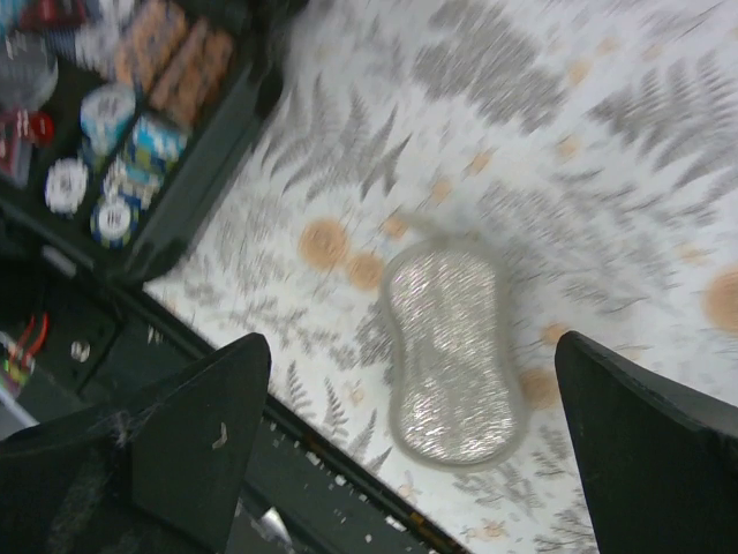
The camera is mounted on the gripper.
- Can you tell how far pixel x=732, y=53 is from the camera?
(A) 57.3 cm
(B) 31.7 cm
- B
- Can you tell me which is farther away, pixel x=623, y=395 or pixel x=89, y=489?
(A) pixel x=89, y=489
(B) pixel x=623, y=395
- B
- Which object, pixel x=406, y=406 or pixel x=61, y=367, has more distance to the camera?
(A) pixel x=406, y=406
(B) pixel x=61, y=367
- B
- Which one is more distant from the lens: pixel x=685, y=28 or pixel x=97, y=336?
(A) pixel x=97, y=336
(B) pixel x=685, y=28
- A
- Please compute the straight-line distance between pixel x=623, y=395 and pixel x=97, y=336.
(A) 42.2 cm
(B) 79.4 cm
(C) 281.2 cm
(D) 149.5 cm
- A
